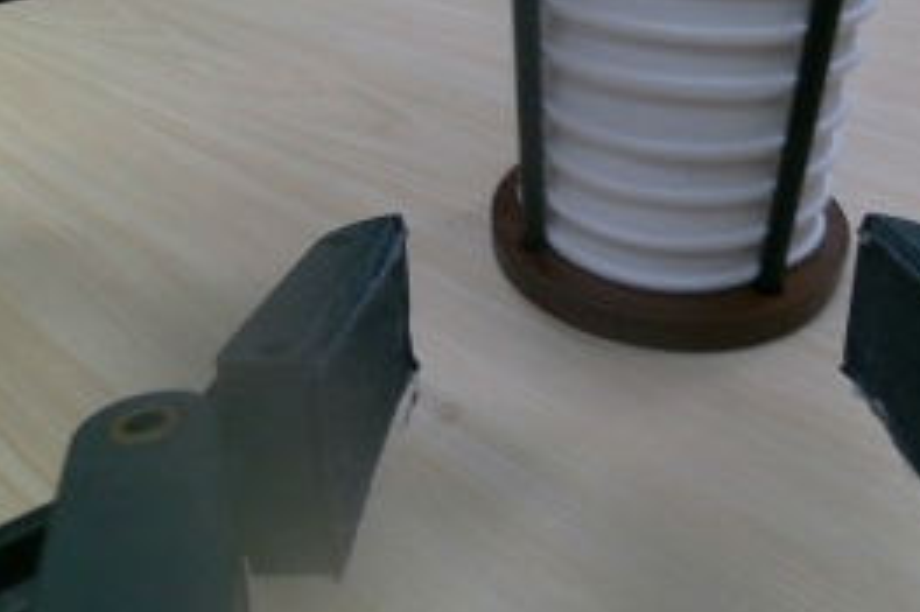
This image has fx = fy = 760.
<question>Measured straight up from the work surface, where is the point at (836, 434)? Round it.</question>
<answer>0 cm</answer>
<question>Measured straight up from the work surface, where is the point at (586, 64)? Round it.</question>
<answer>7 cm</answer>
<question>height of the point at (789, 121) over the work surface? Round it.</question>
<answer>6 cm</answer>
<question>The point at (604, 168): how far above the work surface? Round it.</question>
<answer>4 cm</answer>
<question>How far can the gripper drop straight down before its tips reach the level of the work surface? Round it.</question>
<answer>7 cm</answer>
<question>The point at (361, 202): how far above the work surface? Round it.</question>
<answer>0 cm</answer>
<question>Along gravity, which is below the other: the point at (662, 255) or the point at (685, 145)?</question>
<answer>The point at (662, 255)</answer>
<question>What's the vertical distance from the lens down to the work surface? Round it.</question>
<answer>13 cm</answer>
